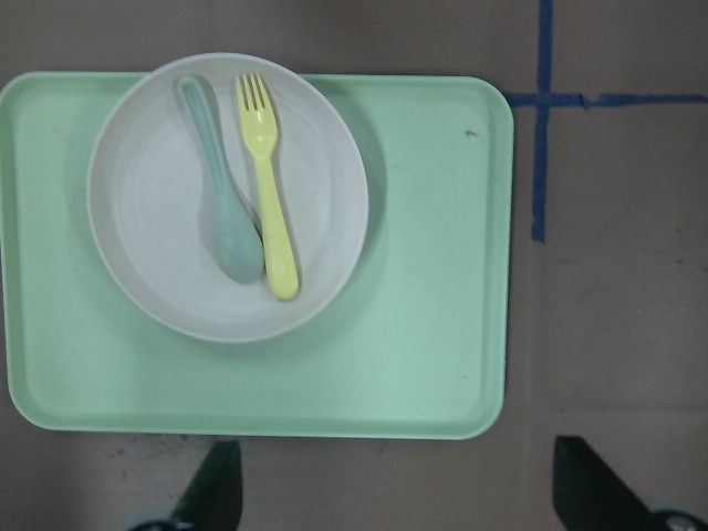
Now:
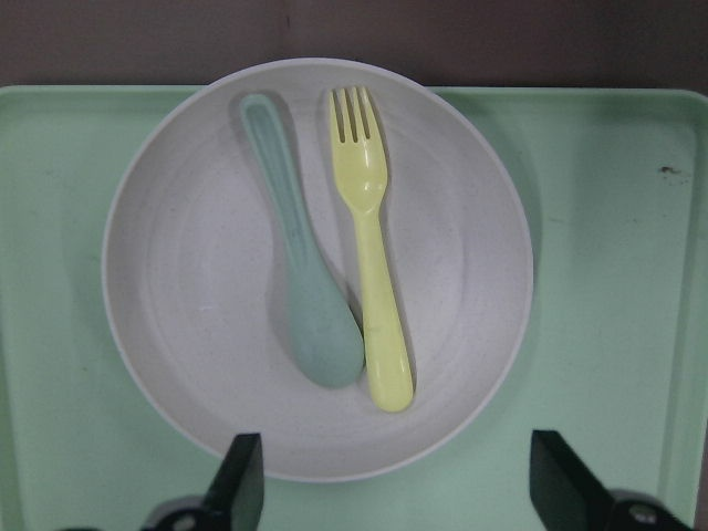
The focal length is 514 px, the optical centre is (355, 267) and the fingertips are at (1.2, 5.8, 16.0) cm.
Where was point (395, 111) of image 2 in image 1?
[281, 90]
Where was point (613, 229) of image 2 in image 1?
[435, 174]
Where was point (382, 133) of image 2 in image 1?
[273, 104]
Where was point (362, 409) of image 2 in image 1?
[264, 299]
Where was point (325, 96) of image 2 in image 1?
[235, 79]
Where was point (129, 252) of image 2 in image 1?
[106, 183]
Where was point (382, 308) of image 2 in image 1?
[274, 223]
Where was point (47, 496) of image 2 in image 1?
[44, 360]
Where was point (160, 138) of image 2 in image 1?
[126, 105]
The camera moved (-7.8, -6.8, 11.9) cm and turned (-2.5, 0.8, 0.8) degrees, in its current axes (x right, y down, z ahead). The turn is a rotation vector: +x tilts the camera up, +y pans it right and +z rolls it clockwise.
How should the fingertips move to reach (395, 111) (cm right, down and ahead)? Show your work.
Same point in image 1: (281, 90)
Lens distortion: small
Corrected for the turn = (281, 90) rotated by (2.5, -0.8, -0.8) degrees = (270, 65)
Shift in x = 270 - 395 = -125 px
Pixels from centre = 270 - 355 = -85 px
Depth = (focal length · move right - pixels from centre · move ahead) / shift = (514 · (-7.8) - (-85) · 11.9) / (-125) = (-4009.2 - (-1011.5)) / (-125) = -2997.7 / (-125) = 24.0 cm
Right of the camera = (x - centre x) · depth / focal length = (395 - 355) · 24.0 / 514 = 1.9 cm
Down from the camera = (y - centre y) · depth / focal length = (111 - 267) · 24.0 / 514 = -7.3 cm
Offset = (right, down, depth) - fingertips = (1.9, -7.3, 24.0) - (1.2, 5.8, 16.0) = (0.7, -13.1, 8.0) cm
Would closing now pinch that exact spot? no
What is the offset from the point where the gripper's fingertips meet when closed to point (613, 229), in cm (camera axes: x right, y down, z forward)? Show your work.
Same point in image 1: (435, 174)
Lens distortion: small
Corrected for the turn = (435, 174) rotated by (2.5, -0.8, -0.8) degrees = (427, 150)
Shift in x = 427 - 613 = -186 px
Pixels from centre = 427 - 355 = 72 px
Depth = (focal length · move right - pixels from centre · move ahead) / shift = (514 · (-7.8) - 72 · 11.9) / (-186) = (-4009.2 - 856.8) / (-186) = -4866 / (-186) = 26.2 cm
Right of the camera = (x - centre x) · depth / focal length = (613 - 355) · 26.2 / 514 = 13.2 cm
Down from the camera = (y - centre y) · depth / focal length = (229 - 267) · 26.2 / 514 = -1.9 cm
Offset = (right, down, depth) - fingertips = (13.2, -1.9, 26.2) - (1.2, 5.8, 16.0) = (12.0, -7.7, 10.2) cm
Would closing now pinch that exact spot? no
